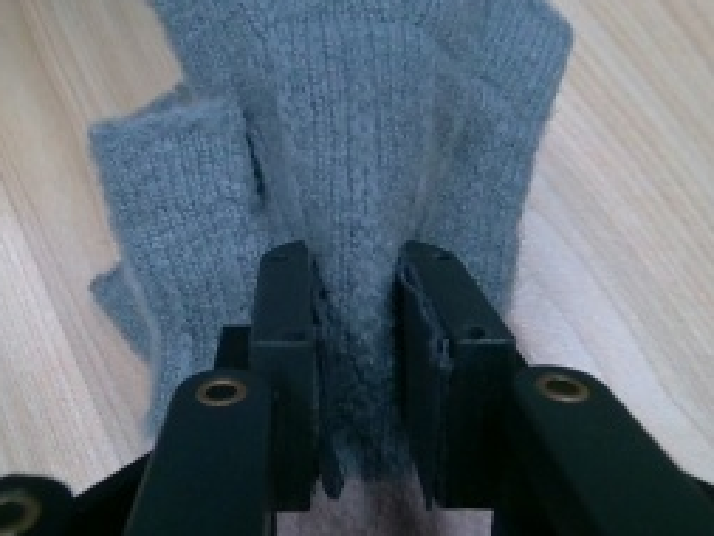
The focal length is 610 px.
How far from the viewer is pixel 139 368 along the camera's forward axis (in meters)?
0.165

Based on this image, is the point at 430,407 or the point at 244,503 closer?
the point at 244,503

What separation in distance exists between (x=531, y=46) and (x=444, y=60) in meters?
0.018

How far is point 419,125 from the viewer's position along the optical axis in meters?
0.089

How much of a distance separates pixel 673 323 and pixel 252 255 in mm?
144

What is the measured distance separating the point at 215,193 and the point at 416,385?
41mm

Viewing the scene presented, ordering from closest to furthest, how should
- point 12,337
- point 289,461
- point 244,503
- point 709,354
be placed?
point 244,503 → point 289,461 → point 12,337 → point 709,354

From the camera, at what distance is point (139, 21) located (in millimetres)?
189

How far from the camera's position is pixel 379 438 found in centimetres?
9.5

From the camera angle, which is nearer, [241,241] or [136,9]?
[241,241]

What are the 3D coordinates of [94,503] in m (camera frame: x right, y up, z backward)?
(-0.027, -0.024, -0.061)

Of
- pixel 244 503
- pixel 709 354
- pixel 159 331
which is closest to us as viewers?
pixel 244 503

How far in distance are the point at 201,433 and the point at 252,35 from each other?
0.200ft

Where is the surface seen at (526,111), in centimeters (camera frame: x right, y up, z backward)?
(2.7, 2.6, -10.2)

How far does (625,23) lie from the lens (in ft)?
0.692

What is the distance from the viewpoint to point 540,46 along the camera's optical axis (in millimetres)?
103

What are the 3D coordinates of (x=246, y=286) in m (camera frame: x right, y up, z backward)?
(-0.018, -0.003, -0.096)

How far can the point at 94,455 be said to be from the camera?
158 millimetres

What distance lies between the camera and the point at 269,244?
9.6 cm

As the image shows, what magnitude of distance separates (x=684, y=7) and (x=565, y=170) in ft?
0.254

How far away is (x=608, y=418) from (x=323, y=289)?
4.1cm

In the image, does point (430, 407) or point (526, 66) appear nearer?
point (430, 407)

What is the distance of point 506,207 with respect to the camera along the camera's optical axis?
108 mm
